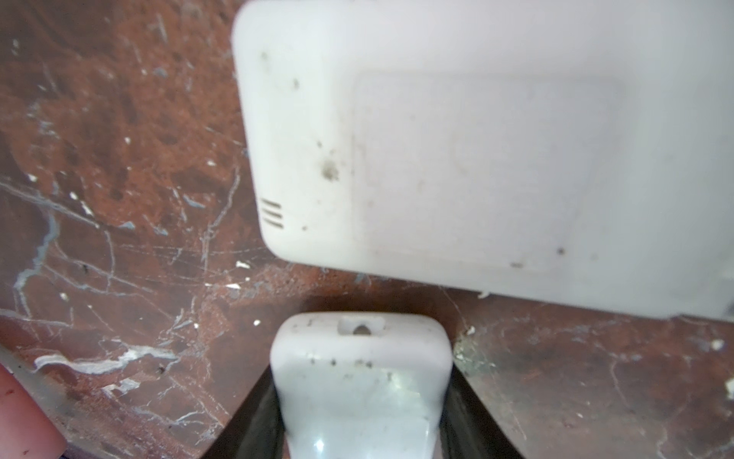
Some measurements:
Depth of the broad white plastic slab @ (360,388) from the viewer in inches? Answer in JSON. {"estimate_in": 3.1}
